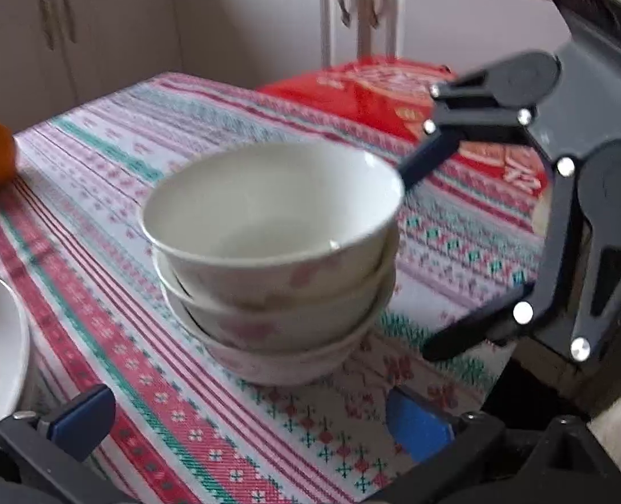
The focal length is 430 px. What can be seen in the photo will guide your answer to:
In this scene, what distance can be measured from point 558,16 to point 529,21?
59 mm

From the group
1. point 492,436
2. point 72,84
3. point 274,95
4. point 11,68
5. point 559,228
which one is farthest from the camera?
point 72,84

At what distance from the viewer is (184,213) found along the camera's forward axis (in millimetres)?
196

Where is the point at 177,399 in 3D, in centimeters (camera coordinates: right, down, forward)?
(-6.6, 7.5, 19.8)

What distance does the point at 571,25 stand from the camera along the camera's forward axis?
0.15 metres

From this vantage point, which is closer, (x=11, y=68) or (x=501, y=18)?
(x=501, y=18)

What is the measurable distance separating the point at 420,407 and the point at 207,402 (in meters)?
0.12

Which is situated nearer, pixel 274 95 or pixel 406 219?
pixel 406 219

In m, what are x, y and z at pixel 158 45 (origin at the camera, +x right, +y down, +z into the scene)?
(-0.433, -0.637, 1.121)

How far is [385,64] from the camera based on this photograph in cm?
67.5

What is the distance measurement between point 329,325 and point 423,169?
0.11 metres

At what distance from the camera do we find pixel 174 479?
16.5 centimetres

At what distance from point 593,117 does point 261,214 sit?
6.79 inches

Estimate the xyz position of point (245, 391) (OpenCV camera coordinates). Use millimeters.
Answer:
(-32, 70, 203)

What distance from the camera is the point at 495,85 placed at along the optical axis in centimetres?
19.6

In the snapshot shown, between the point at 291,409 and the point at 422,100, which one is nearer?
the point at 291,409

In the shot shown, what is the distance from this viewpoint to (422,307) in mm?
251

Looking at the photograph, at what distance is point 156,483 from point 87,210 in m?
0.25

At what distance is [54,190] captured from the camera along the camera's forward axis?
1.151 ft

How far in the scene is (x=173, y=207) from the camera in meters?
0.19

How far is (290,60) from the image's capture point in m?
0.98

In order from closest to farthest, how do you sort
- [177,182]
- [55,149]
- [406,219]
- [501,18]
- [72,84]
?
1. [177,182]
2. [406,219]
3. [55,149]
4. [501,18]
5. [72,84]

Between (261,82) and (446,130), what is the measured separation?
0.98 metres
